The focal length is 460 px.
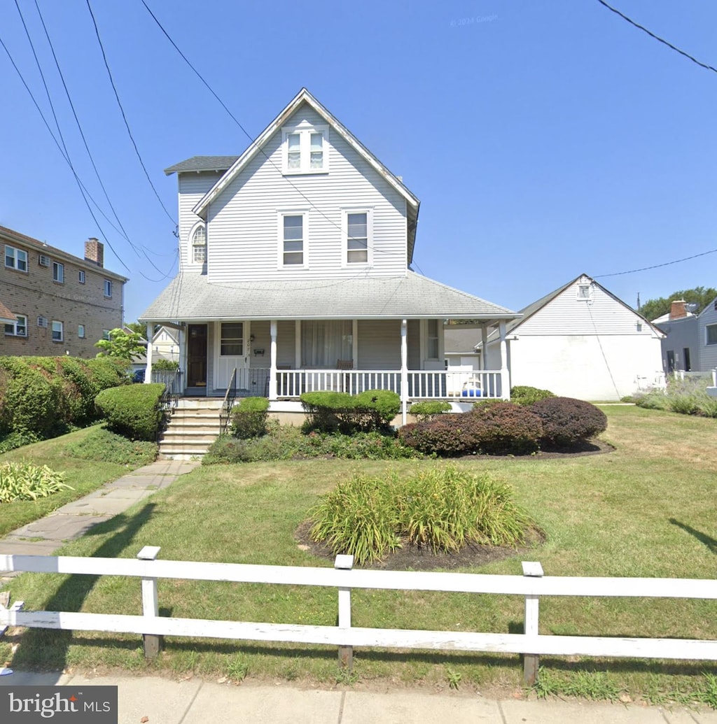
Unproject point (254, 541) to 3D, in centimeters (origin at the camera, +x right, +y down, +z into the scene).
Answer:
(-123, 212, 547)

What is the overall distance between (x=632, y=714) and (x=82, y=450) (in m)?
11.5

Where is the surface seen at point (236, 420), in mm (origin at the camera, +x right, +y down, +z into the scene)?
(-3065, 1458, 11641)

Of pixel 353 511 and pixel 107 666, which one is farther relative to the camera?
pixel 353 511

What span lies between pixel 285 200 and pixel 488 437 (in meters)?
10.1

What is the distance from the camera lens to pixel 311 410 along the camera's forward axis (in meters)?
11.9

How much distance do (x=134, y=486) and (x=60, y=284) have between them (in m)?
23.2

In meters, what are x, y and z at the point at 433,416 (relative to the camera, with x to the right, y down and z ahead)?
(1.90, 1.39, 11.81)

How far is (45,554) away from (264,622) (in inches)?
126

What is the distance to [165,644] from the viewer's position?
11.6ft

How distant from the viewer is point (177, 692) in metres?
3.09

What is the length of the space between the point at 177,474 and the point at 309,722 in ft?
25.3

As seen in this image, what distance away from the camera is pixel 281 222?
15.2 meters

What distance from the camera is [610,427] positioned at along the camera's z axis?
13344 millimetres

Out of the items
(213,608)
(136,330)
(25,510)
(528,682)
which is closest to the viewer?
(528,682)

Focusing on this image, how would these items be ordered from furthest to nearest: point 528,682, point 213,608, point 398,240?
point 398,240 → point 213,608 → point 528,682

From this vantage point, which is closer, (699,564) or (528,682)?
(528,682)

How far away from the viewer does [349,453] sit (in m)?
10.6

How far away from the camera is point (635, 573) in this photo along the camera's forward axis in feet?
15.1

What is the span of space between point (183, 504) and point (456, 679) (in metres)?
5.24

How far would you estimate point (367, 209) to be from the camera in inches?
591

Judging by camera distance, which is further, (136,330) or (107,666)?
(136,330)

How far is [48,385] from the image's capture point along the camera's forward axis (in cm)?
1245
